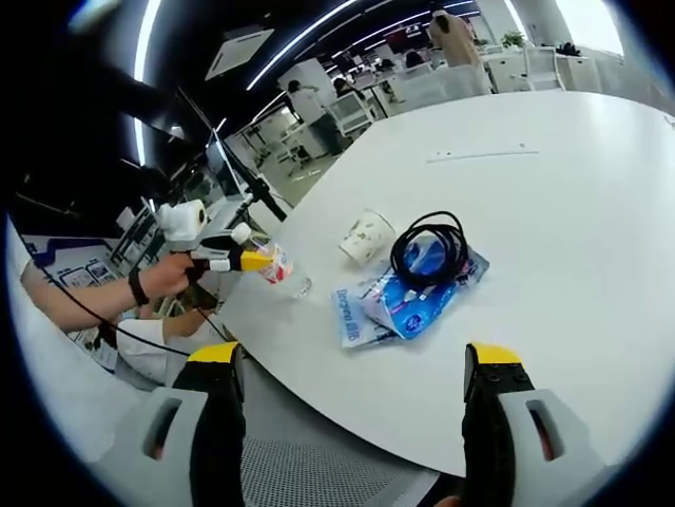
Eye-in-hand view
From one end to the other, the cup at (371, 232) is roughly 8.3 cm.
